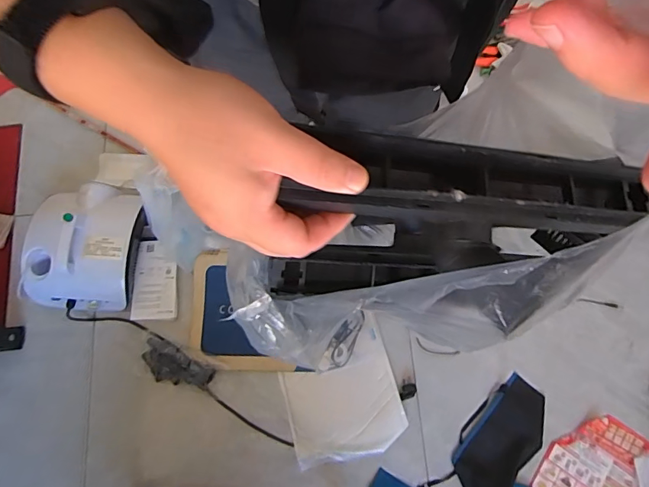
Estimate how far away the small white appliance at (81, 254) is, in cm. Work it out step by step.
Opposite edges: (90, 182), (90, 312)
Physical size ≈ 32.1 cm
Size in pixels = 312 - 182 = 130 px
Focal length ≈ 440 px
Depth = focal length · physical size / size in pixels = 440 · 32.1 / 130 = 108.6 cm
